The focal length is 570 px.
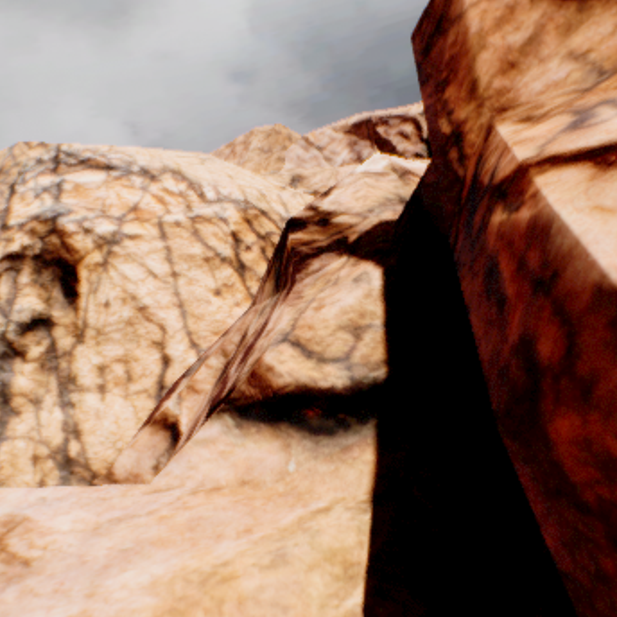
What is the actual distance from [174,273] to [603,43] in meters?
13.5

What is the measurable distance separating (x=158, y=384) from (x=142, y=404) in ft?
2.07

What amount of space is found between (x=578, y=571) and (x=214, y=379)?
21.1 feet

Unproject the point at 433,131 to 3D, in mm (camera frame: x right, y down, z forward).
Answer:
(1161, -1631, 5276)

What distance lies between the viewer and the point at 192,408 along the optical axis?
26.9 feet

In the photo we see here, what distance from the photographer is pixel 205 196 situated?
57.9 feet

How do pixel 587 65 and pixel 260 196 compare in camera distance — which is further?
pixel 260 196

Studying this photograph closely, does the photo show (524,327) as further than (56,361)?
No

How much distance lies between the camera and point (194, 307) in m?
16.0

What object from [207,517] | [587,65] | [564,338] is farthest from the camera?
[207,517]

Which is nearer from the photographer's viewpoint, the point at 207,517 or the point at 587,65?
the point at 587,65

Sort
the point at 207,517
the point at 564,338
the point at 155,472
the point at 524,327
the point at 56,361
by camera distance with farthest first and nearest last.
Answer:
1. the point at 56,361
2. the point at 155,472
3. the point at 207,517
4. the point at 524,327
5. the point at 564,338

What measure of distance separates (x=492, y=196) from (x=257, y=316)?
485 centimetres

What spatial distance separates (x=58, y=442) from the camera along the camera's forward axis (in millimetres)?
14394

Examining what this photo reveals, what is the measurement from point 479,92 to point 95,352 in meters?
13.0

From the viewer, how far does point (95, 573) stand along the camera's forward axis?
13.7 ft

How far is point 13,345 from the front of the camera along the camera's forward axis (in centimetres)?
1514

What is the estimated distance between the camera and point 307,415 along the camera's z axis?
5378 millimetres

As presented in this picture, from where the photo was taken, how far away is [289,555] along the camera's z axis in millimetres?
4099

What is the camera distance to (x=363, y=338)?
562 cm

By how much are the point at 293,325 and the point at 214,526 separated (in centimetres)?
205

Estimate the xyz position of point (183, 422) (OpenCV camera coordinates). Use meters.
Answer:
(-1.73, 1.60, 8.12)

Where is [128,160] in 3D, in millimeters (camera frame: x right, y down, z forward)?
(-5523, -4559, 18197)
